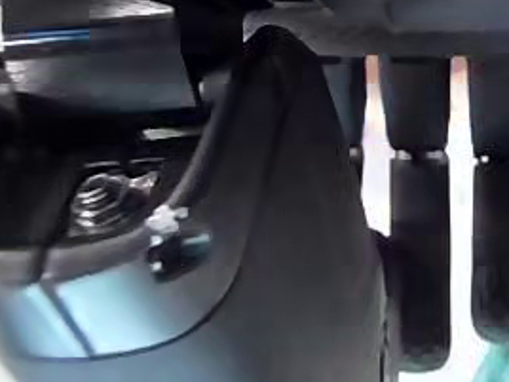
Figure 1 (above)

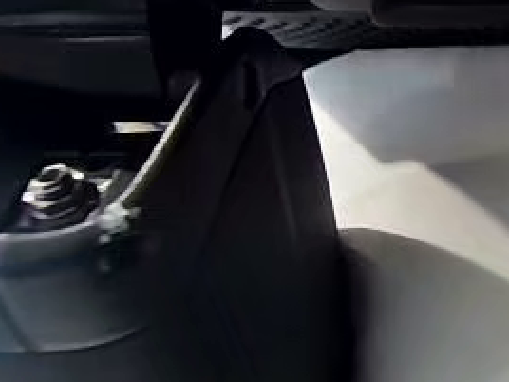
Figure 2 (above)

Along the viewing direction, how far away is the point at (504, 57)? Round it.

12 cm.

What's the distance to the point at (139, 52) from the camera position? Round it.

5 cm.

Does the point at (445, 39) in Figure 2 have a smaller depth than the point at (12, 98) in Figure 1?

No.

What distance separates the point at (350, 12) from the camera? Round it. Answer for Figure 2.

8 cm.

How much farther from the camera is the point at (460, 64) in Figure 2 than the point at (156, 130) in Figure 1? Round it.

5 cm.

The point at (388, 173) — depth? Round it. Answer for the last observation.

11 cm.

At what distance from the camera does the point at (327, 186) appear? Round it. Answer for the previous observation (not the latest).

7 cm.

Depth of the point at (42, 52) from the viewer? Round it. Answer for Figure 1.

6 cm.

